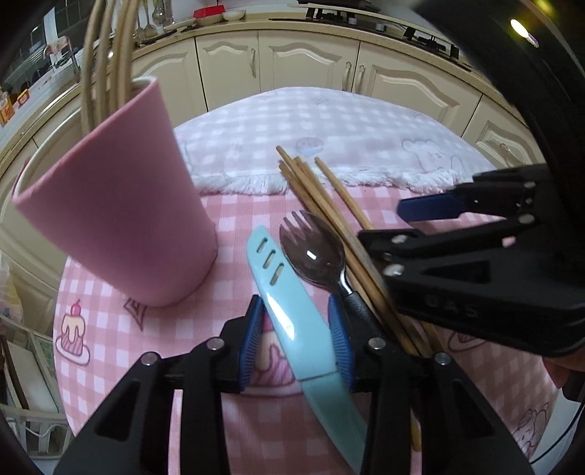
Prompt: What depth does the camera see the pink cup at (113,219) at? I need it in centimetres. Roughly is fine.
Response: Approximately 6 centimeters

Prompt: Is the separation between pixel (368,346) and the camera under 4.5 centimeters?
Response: Nope

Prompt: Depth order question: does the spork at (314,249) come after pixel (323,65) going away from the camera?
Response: Nope

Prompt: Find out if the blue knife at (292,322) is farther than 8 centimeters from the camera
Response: Yep

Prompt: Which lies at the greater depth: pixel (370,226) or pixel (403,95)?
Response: Pixel (403,95)

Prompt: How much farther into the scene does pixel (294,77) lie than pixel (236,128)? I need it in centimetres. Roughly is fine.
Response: Approximately 48 centimeters

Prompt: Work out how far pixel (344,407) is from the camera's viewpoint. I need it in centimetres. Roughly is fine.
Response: Approximately 9 centimeters

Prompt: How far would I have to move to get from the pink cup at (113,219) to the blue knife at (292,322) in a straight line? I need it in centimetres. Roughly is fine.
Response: Approximately 10 centimeters

